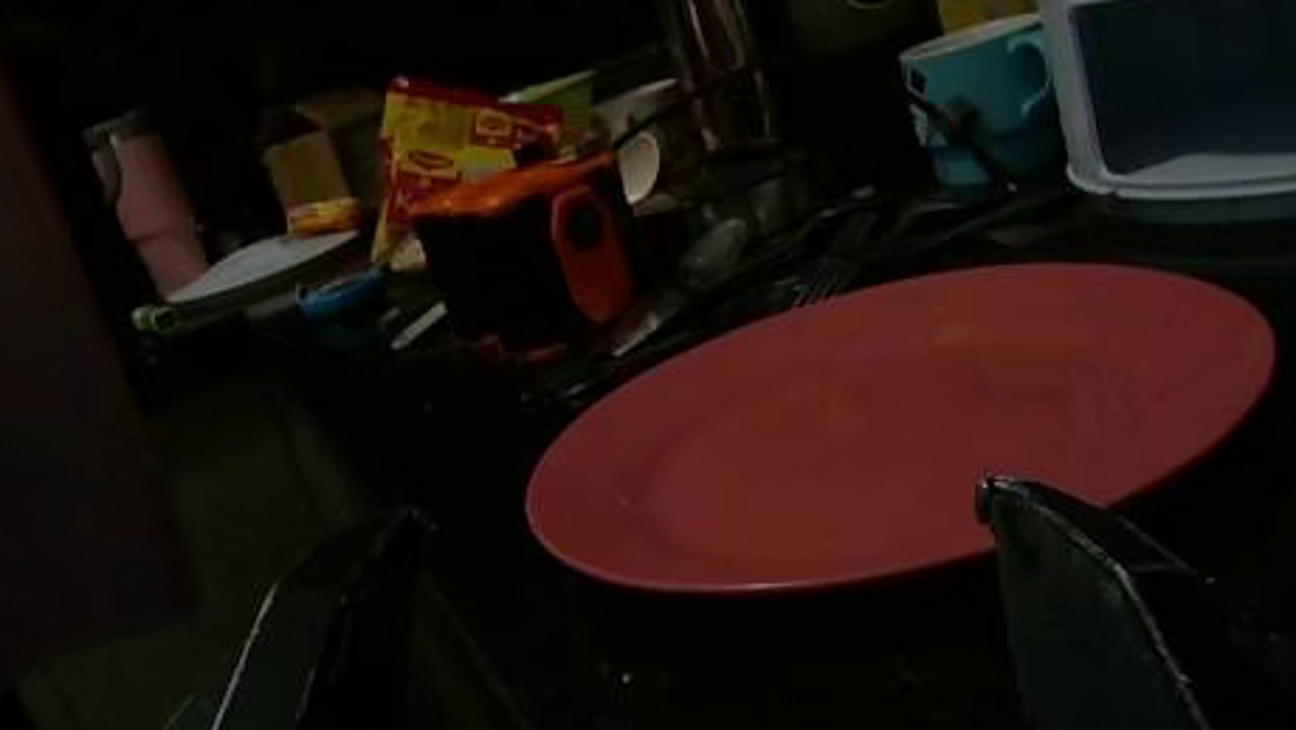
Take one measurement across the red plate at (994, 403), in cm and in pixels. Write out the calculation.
Real size ≈ 21.4 cm
Opposite edges: (533, 523), (1270, 333)
Size in the image = √((1270 - 533)² + (523 - 333)²) = 761 px
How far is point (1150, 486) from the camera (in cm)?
25.2
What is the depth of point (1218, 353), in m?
0.311
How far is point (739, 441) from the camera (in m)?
0.399
